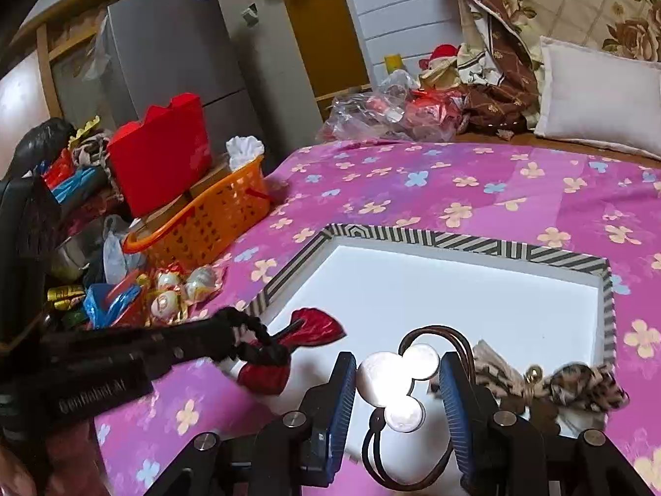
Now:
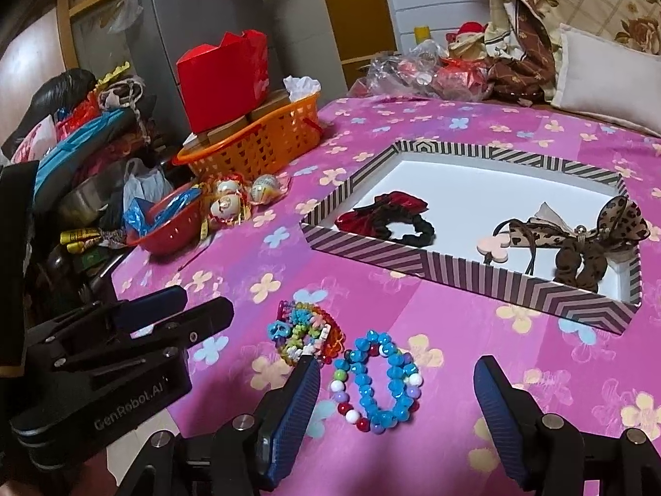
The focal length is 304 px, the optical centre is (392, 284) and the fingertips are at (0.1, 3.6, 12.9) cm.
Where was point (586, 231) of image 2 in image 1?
[540, 378]
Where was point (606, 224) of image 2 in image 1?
[563, 386]
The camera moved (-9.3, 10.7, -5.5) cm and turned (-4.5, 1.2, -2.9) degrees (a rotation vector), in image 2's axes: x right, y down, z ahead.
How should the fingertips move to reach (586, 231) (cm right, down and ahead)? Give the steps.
In image 1: (540, 378)
Lens distortion: too large to triangulate
Depth by eye ≈ 25.5 cm
Right of the camera ≈ 19.4 cm
Down from the camera ≈ -5.4 cm
From the fingertips = (right, down, depth) − fingertips = (19.4, -5.4, 25.5) − (0.1, 3.6, 12.9) = (19.3, -9.0, 12.6) cm
Between the fingers? no
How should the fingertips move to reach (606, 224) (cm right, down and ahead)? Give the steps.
In image 1: (563, 386)
Lens distortion: too large to triangulate
Depth by eye ≈ 21.7 cm
Right of the camera ≈ 19.0 cm
Down from the camera ≈ -5.3 cm
From the fingertips = (right, down, depth) − fingertips = (19.0, -5.3, 21.7) − (0.1, 3.6, 12.9) = (18.9, -8.9, 8.8) cm
Between the fingers? no
